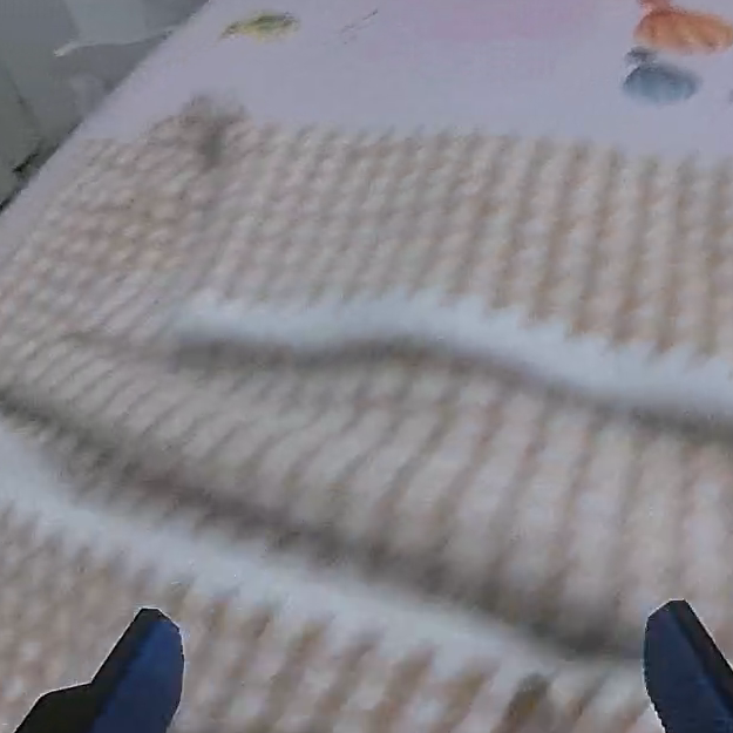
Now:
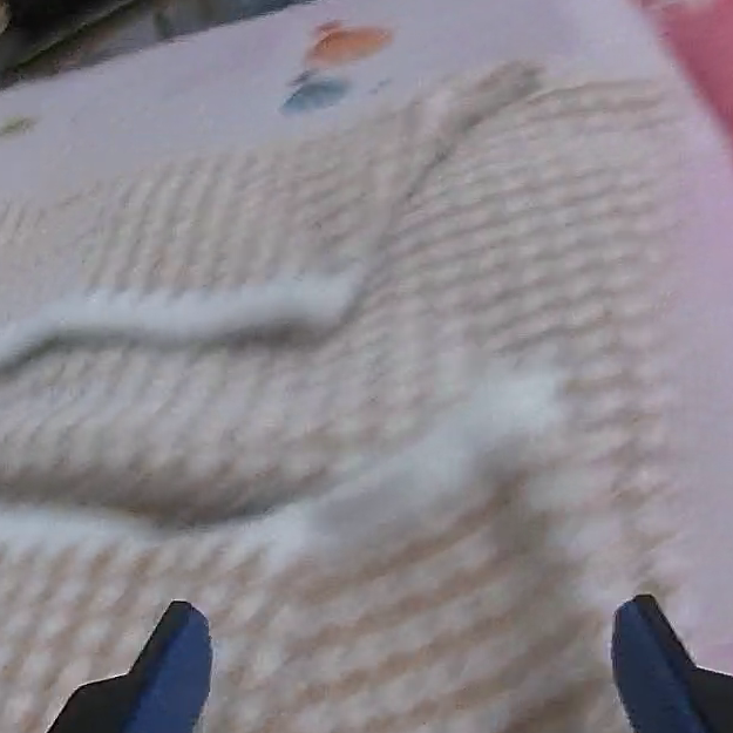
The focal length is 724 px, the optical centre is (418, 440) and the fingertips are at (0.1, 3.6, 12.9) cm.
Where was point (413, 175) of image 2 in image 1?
out of view
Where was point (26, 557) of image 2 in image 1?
[357, 648]
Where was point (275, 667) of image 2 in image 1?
out of view
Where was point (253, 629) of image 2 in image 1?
out of view
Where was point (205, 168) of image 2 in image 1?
[593, 163]
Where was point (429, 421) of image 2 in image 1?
out of view
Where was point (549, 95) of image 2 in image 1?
out of view
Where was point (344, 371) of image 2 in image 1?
out of view
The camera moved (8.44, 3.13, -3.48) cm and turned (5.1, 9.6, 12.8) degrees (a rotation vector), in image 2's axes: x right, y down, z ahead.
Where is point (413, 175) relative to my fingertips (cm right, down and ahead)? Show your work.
Same point in image 1: out of view, so can't triangulate
Depth by eye ≈ 23.0 cm
Right of the camera ≈ -0.2 cm
Down from the camera ≈ -8.9 cm
From the fingertips = (right, down, depth) − fingertips = (-0.2, -8.9, 23.0) − (0.1, 3.6, 12.9) = (-0.3, -12.5, 10.1) cm
Is that point where the fingertips would close? no
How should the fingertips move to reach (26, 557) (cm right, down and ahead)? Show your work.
Same point in image 1: (357, 648)
Lens distortion: too large to triangulate
Depth by eye ≈ 18.2 cm
Right of the camera ≈ -11.1 cm
Down from the camera ≈ 3.3 cm
From the fingertips = (right, down, depth) − fingertips = (-11.1, 3.3, 18.2) − (0.1, 3.6, 12.9) = (-11.2, -0.3, 5.3) cm
Is that point where the fingertips would close? no
